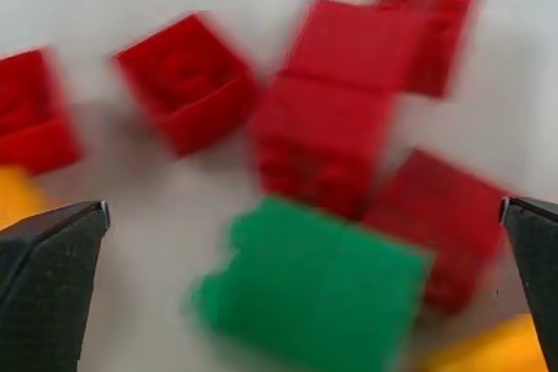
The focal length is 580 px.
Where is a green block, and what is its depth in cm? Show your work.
Position in the image: (314, 291)
Opposite edges: (282, 361), (342, 220)
Size in the image = √((342 - 282)² + (361 - 220)²) = 153 px
Physical size ≈ 3.1 cm
Depth = focal length × physical size / size in the image = 580 × 3.1 / 153 = 11.8 cm
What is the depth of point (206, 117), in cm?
15.6
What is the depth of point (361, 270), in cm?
11.7
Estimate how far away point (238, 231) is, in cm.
12.6
